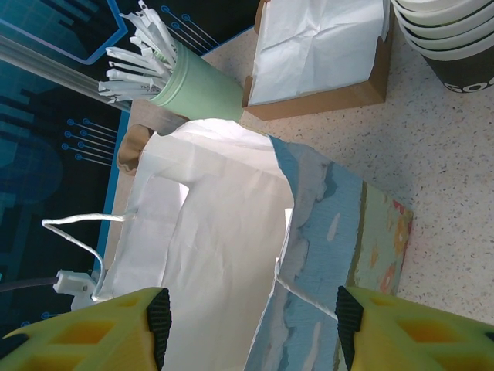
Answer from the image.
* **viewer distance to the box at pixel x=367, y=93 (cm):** 37.1
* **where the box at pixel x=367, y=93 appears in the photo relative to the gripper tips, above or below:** above
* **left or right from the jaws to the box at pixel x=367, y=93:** right
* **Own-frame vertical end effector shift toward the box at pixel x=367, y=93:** up
